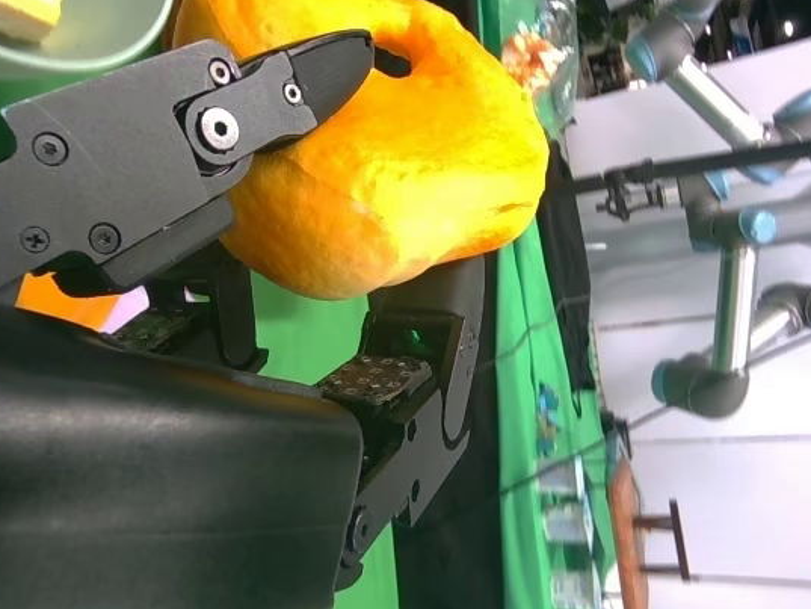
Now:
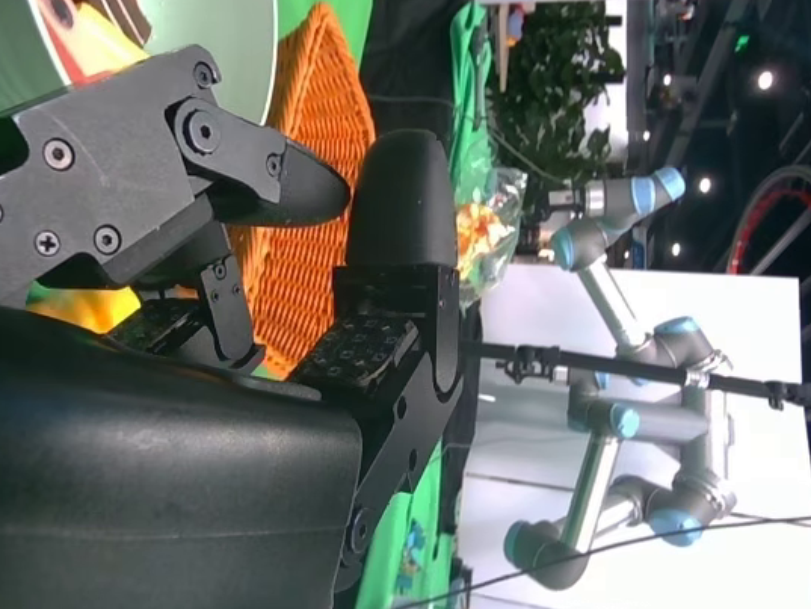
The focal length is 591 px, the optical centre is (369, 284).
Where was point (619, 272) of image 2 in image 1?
[718, 67]
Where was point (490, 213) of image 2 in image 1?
[538, 40]
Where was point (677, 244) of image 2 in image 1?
[788, 22]
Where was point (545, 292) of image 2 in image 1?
[633, 114]
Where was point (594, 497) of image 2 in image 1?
[740, 316]
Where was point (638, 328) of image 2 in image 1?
[752, 121]
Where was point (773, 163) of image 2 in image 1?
out of view
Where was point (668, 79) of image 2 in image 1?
out of view
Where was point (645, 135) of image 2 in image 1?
out of view
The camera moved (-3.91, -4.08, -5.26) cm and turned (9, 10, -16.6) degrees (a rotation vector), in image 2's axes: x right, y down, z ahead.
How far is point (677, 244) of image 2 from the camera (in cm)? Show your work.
Match in image 1: (788, 22)
Lens distortion: small
Corrected for the turn = (788, 22) rotated by (-9, -10, 16.6) degrees = (673, 243)
Shift in x = 673 - 677 = -4 px, too small to triangulate
Estimated depth: about 539.0 cm
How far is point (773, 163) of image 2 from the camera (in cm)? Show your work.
Match in image 1: out of view, so can't triangulate
Estimated depth: about 507.4 cm
